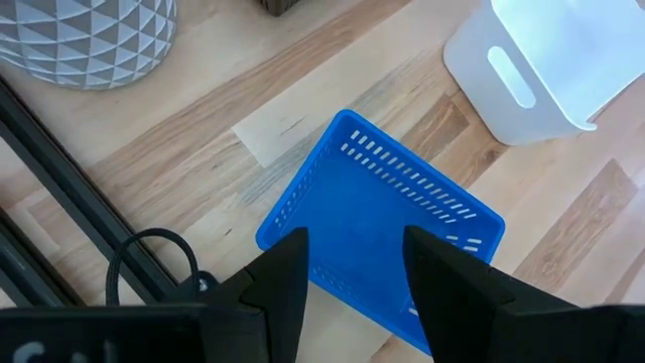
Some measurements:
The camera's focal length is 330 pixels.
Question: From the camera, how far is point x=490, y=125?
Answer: Around 31.7 centimeters

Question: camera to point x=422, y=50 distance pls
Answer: Around 31.9 centimeters

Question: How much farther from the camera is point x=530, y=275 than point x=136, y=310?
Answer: Around 27.4 centimeters

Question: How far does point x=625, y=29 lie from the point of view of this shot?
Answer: Around 36.0 centimeters

